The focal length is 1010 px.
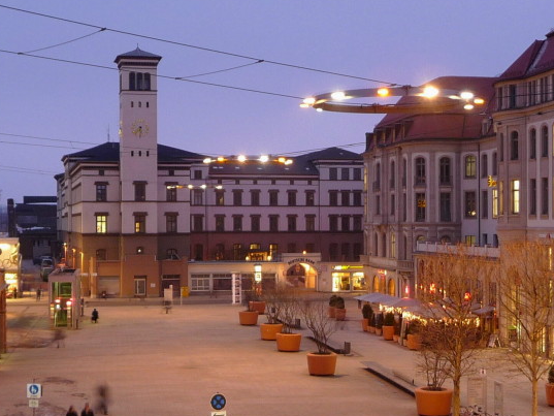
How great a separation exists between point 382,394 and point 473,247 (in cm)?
2361

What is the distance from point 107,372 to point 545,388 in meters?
20.0

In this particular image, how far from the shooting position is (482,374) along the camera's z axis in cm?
4561

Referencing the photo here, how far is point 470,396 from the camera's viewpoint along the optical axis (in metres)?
38.1

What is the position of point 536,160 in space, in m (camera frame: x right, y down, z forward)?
(14.14, -2.59, 54.66)

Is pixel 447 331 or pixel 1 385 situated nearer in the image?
pixel 447 331

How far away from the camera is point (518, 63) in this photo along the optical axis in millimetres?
60331

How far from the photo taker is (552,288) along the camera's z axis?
3500 centimetres

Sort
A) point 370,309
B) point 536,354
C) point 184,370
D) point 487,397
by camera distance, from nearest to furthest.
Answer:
point 536,354, point 487,397, point 184,370, point 370,309

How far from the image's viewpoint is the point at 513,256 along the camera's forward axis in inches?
2011

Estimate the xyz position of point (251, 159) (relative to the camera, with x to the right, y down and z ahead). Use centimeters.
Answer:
(-140, -267, 5507)

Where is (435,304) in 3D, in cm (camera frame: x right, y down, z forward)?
(573, 344, 3649)

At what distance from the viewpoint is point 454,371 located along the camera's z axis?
30501 mm

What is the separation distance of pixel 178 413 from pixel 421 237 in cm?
4175

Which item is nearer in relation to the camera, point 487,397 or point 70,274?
point 487,397

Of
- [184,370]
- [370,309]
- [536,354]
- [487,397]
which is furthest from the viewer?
[370,309]

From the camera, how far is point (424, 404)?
36469mm

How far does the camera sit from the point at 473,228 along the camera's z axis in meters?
73.1

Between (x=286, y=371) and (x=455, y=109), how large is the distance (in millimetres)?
25283

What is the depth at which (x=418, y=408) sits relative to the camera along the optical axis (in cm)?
3695

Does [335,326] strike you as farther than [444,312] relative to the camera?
Yes

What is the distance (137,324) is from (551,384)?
37.7 meters

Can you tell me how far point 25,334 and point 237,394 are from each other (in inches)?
1144
